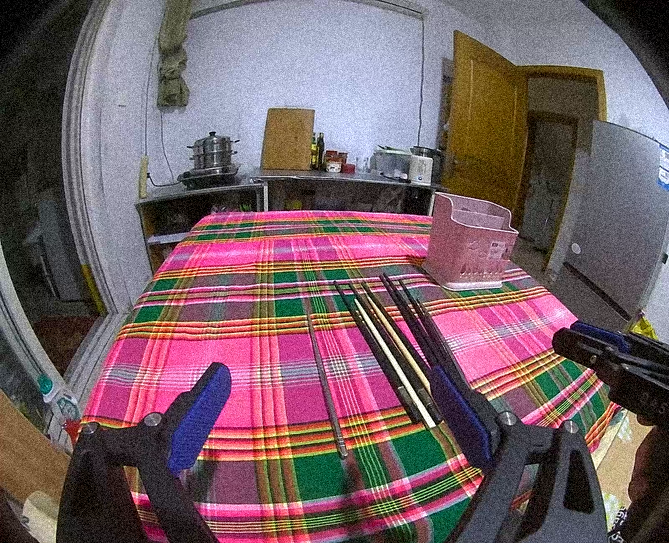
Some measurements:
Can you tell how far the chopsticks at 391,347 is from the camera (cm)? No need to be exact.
approximately 27 centimetres
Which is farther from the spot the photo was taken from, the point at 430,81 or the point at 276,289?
the point at 430,81
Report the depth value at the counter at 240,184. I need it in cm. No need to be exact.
approximately 118 centimetres
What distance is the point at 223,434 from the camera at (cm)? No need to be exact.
approximately 17 centimetres
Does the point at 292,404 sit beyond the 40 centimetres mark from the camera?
no
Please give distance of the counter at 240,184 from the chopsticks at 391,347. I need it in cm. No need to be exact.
approximately 123 centimetres
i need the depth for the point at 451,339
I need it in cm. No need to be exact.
approximately 29 centimetres
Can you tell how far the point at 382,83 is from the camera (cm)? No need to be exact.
approximately 136 centimetres
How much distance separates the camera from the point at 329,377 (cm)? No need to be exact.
approximately 23 centimetres
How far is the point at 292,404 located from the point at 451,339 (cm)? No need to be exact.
approximately 20 centimetres
